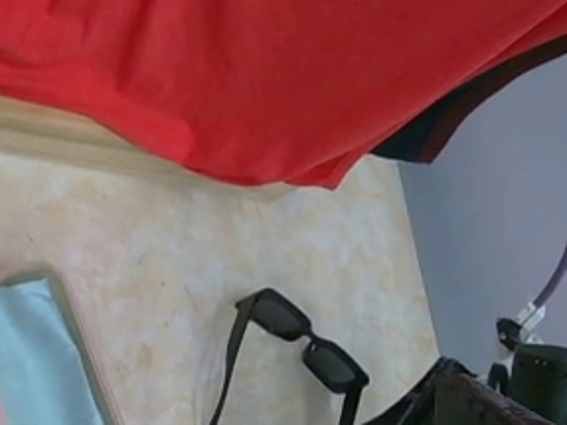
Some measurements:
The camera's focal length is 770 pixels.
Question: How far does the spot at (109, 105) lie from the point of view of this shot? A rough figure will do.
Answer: 58 cm from the camera.

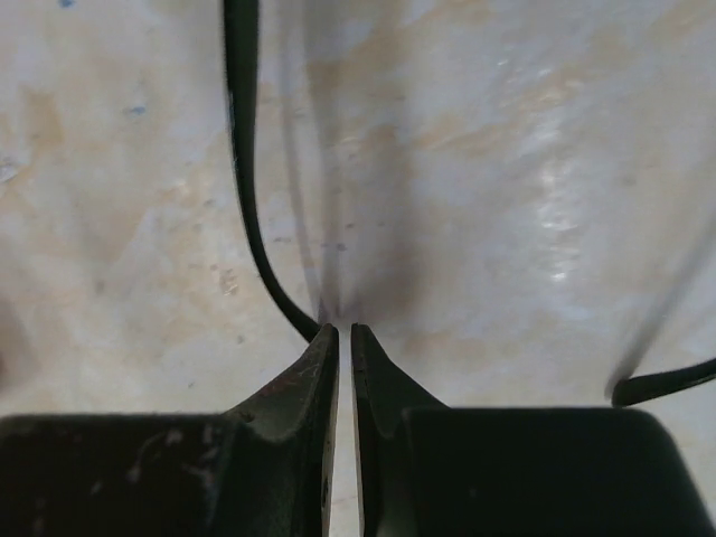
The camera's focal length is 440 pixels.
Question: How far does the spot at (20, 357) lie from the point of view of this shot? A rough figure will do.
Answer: 19 cm from the camera.

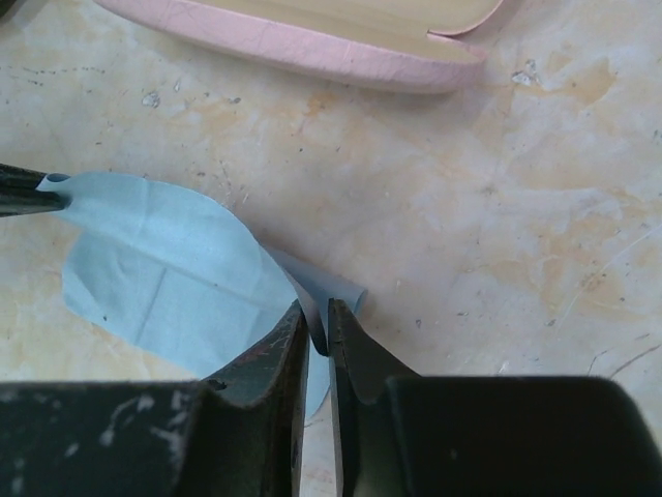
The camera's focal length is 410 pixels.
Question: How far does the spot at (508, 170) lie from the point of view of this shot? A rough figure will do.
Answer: 17 cm from the camera.

